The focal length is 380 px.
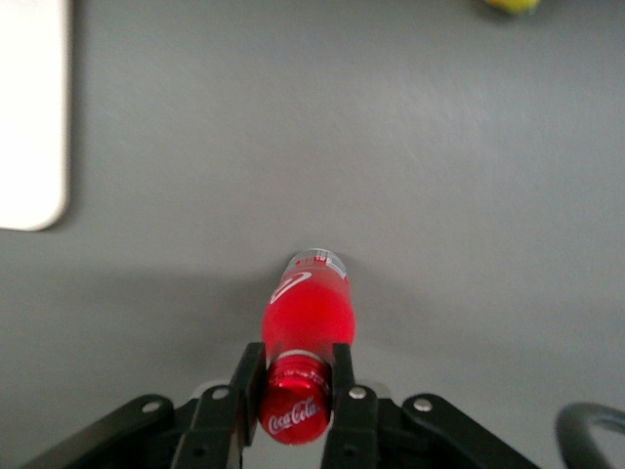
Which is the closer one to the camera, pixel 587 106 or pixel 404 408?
pixel 404 408

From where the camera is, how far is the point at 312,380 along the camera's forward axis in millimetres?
128

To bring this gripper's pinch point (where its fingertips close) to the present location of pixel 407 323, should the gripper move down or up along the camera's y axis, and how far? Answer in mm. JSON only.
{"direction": "down", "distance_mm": 26}

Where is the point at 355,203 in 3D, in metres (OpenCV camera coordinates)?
(0.034, -0.027, 0.327)

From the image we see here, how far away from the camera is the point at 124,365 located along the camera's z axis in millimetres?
344

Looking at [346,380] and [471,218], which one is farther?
[471,218]

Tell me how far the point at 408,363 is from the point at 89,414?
0.987ft

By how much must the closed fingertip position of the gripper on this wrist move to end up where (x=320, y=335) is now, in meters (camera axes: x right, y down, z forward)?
(0.011, -0.010, 0.007)

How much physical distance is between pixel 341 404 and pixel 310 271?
0.140m

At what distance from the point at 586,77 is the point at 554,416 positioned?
0.302 m

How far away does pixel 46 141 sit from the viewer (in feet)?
1.065

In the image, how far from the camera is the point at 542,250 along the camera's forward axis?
12.95 inches

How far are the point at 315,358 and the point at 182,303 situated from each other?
0.233 metres

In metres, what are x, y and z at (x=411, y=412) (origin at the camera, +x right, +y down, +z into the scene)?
(0.025, 0.048, 0.100)

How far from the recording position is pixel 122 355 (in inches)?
13.51

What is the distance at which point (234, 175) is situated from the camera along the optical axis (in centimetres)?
32.6

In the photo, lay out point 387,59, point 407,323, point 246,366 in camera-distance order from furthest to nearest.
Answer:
point 407,323 → point 387,59 → point 246,366

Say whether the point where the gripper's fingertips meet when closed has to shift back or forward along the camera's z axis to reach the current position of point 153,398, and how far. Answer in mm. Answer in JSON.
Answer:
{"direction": "back", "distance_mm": 44}

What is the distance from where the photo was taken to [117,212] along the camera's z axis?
331mm

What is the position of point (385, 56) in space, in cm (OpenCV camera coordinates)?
(5.7, -15.1, 31.5)

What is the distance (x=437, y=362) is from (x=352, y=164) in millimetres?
194

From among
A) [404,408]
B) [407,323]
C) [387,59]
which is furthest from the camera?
[407,323]

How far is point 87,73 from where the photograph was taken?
32.0cm

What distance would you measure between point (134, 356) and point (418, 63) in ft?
1.186

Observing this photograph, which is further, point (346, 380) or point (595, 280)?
point (595, 280)

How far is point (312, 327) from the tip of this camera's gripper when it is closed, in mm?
19

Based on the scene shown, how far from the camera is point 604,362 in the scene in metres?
0.338
